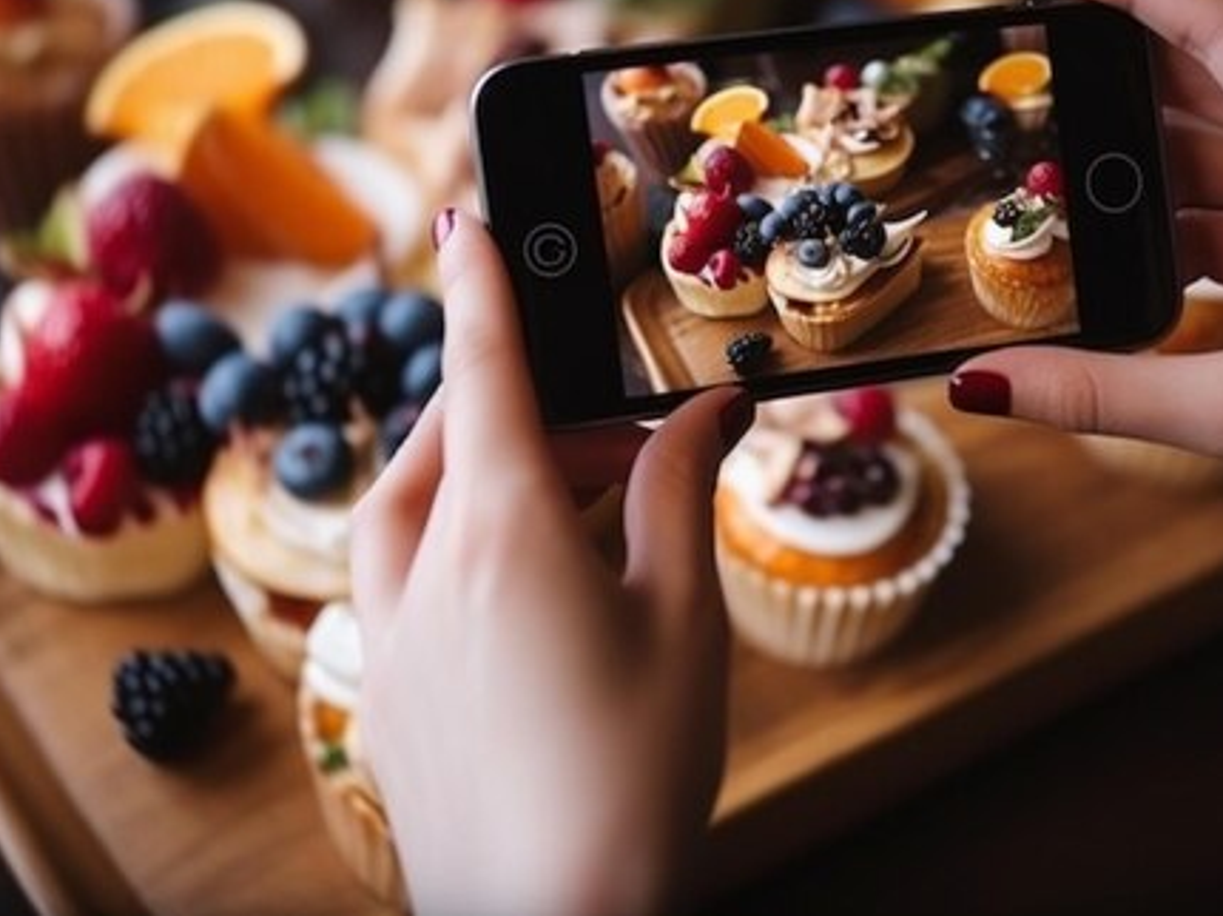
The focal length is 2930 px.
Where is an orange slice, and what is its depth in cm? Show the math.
Pixel: (197, 72)
Endpoints: (86, 115), (302, 29)
Apparent span = √((302 − 86)² + (115 − 29)²) = 232 px
Actual span ≈ 6.2 cm
Distance = focal length × actual span ÷ apparent span = 2930 × 6.2 ÷ 232 = 78.3 cm
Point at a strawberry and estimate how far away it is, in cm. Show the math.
Pixel: (89, 359)
Endpoints: (72, 283), (106, 430)
Apparent span = √((106 − 72)² + (430 − 283)²) = 151 px
Actual span ≈ 3.6 cm
Distance = focal length × actual span ÷ apparent span = 2930 × 3.6 ÷ 151 = 69.9 cm
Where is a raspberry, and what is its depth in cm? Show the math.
Pixel: (152, 240)
Endpoints: (89, 209), (214, 274)
Apparent span = √((214 − 89)² + (274 − 209)²) = 141 px
Actual span ≈ 3.5 cm
Distance = focal length × actual span ÷ apparent span = 2930 × 3.5 ÷ 141 = 72.7 cm
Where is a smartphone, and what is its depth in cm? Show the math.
Pixel: (826, 203)
Endpoints: (496, 237), (1161, 169)
Apparent span = √((1161 − 496)² + (237 − 169)²) = 668 px
Actual span ≈ 13.3 cm
Distance = focal length × actual span ÷ apparent span = 2930 × 13.3 ÷ 668 = 58.3 cm
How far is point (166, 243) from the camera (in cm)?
72.4
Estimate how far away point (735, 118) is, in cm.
58.5
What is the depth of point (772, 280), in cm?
57.9
